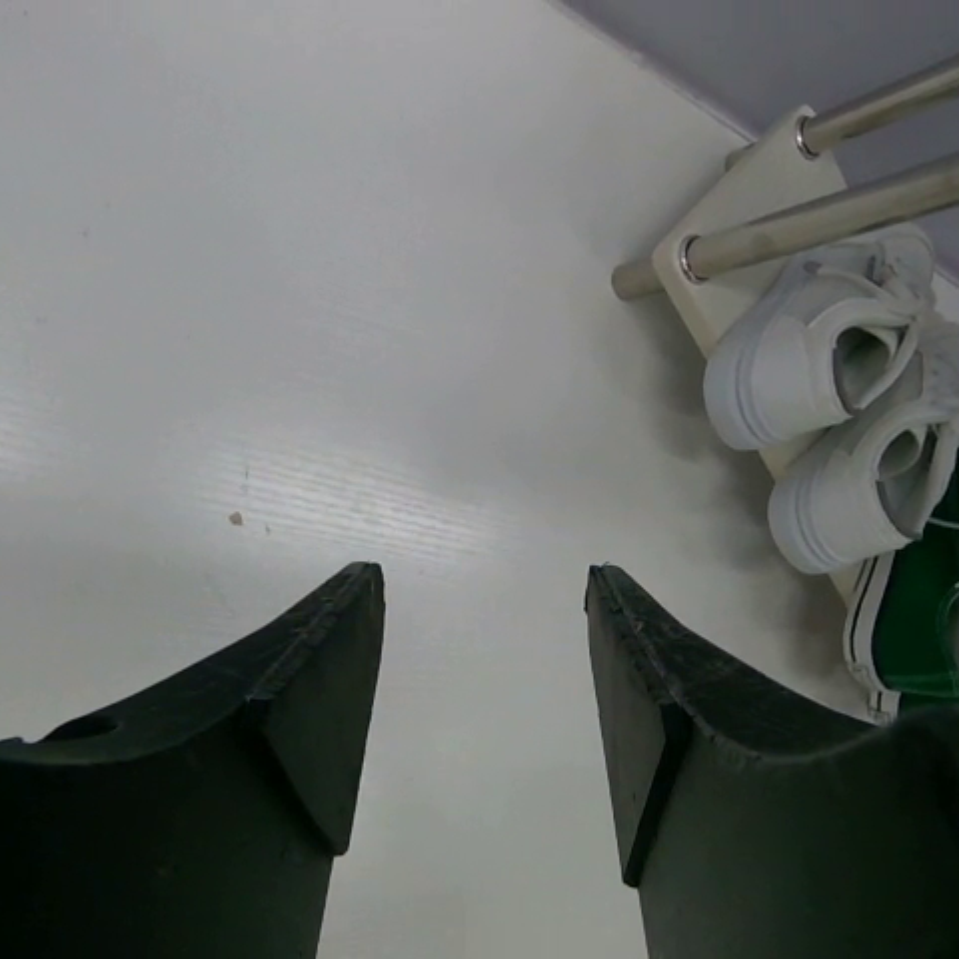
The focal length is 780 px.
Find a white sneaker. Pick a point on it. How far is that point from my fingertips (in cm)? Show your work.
Where the fingertips would meet: pixel (484, 576), depth ≈ 14.9 cm
White sneaker: pixel (822, 344), depth ≈ 43.4 cm
Forward = object depth - fingertip depth = 43.4 - 14.9 = 28.5 cm
Right of the fingertips ≈ 17.7 cm
Down from the fingertips ≈ -9.8 cm
Distance = sqrt(forward^2 + right^2 + down^2) = sqrt(28.5^2 + 17.7^2 + (-9.8)^2) = 35.0 cm
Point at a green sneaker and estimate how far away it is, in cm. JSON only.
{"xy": [942, 614], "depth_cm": 53.4}
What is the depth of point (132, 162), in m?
0.35
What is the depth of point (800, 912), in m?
0.05
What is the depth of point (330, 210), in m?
0.41
